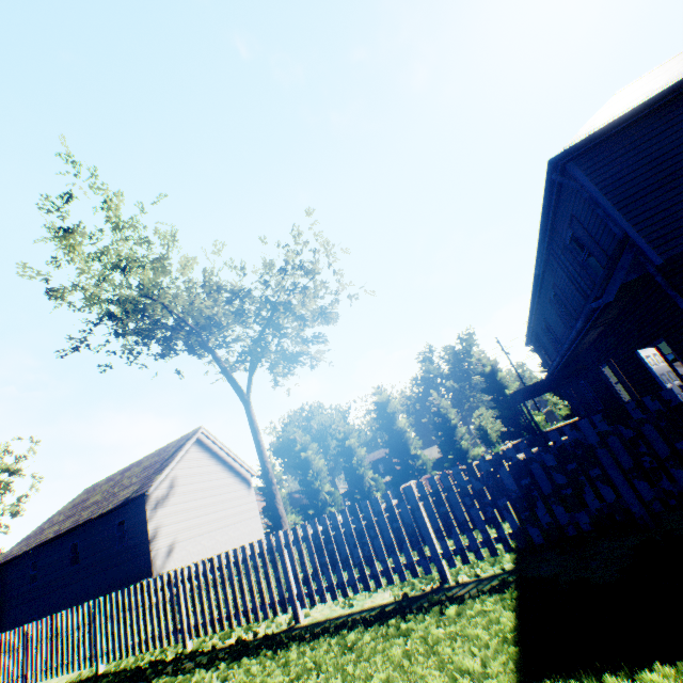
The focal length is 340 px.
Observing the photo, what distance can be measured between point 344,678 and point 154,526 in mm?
23347

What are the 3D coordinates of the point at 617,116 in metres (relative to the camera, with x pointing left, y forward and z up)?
(-6.58, 8.14, 5.36)

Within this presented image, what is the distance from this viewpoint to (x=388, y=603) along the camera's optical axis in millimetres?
4992

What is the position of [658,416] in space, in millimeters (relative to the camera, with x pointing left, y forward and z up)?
(-4020, 4324, -953)

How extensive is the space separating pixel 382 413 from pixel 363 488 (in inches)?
303

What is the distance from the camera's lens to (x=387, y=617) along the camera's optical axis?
4.34 meters

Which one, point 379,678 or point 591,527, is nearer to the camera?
point 379,678

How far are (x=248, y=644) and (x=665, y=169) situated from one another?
12407 millimetres

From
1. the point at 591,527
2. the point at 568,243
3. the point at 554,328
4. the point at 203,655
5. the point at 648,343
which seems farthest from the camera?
the point at 554,328

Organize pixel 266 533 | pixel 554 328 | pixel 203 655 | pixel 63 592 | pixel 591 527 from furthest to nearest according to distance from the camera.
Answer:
1. pixel 266 533
2. pixel 63 592
3. pixel 554 328
4. pixel 203 655
5. pixel 591 527

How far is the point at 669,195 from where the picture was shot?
24.3 ft

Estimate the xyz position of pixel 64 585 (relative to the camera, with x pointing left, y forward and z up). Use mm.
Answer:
(18943, 23359, -16680)

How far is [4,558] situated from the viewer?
2722 centimetres

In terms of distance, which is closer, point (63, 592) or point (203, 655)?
point (203, 655)

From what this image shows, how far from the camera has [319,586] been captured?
5.68 m

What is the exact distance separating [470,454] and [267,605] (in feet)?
98.4

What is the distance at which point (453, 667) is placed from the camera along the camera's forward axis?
2.76 metres

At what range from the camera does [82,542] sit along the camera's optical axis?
23.5 meters

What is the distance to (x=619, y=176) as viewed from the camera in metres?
7.93

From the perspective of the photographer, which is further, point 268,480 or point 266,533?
point 266,533

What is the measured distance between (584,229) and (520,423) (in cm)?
2486

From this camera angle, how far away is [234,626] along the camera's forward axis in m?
6.18

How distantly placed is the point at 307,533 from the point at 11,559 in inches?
1352
